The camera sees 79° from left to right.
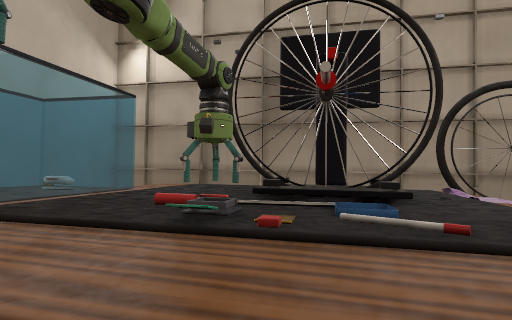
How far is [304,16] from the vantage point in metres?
2.623

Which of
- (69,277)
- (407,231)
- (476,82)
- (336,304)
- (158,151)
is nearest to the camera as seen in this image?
(336,304)

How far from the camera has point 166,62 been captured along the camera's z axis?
2908mm

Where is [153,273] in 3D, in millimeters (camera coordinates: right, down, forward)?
(-127, 140, 386)

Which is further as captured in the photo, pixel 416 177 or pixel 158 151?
pixel 158 151

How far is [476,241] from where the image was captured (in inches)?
19.95

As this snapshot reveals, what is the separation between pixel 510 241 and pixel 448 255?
11.9cm

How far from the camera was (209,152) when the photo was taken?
278.4 centimetres

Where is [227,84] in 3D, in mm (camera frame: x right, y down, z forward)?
(-61, -162, 667)

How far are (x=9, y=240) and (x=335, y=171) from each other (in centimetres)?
117.6

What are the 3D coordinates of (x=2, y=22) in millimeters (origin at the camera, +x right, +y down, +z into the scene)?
(-406, -220, 500)

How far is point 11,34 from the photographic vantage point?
202.2 cm

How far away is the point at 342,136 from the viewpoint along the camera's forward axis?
1408 mm

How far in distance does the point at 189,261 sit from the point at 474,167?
249.9 centimetres

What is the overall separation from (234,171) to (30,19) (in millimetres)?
2352

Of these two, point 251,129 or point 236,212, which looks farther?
point 251,129

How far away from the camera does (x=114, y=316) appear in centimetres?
27.4

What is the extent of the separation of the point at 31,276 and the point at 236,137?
3.385ft

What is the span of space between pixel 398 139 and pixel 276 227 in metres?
2.141

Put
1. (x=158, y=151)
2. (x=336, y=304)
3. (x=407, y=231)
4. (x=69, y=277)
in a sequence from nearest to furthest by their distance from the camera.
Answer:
(x=336, y=304), (x=69, y=277), (x=407, y=231), (x=158, y=151)

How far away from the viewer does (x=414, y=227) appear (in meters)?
0.599

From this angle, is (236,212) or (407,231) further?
(236,212)

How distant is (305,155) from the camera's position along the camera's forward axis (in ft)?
8.491
